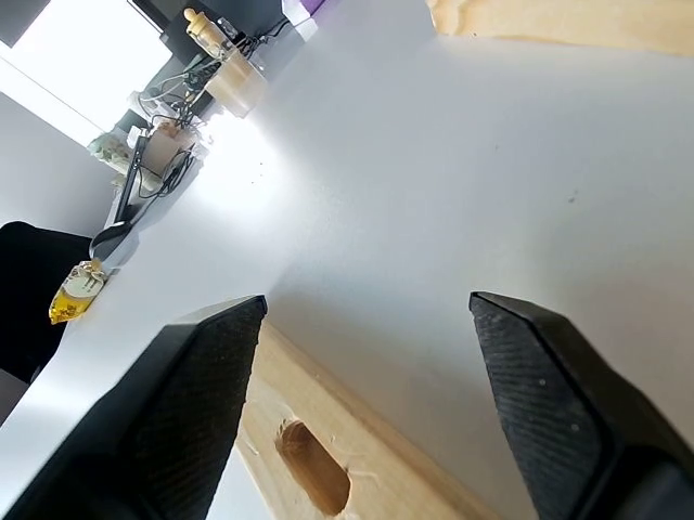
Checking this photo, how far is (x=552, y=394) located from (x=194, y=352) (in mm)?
70

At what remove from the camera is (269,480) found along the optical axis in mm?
115

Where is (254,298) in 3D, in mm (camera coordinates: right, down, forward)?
(-31, 5, 100)

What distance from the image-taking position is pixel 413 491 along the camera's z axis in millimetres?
86

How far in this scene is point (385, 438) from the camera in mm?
101

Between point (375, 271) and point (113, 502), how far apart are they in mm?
129

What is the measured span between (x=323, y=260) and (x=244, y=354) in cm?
11.1

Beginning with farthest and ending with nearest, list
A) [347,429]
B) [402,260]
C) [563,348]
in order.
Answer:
[402,260], [347,429], [563,348]

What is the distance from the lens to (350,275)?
17.4 cm

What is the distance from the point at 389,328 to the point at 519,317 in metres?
0.071

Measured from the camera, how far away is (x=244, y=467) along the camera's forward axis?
0.444 feet

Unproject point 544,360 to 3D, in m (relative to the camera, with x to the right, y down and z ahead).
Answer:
(0.037, 0.015, 0.064)

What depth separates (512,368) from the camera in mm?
76

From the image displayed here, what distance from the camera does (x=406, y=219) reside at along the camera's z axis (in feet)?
0.557

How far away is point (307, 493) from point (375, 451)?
0.029 m

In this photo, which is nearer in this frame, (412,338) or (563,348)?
(563,348)

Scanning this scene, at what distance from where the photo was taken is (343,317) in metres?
0.161

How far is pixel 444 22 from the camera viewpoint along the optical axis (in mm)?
232

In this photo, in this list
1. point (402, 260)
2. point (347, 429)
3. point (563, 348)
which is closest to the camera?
point (563, 348)

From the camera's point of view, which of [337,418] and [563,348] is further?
[337,418]

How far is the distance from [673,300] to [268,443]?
13.8 cm

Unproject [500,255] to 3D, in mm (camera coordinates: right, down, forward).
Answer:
(56, -10, 129)
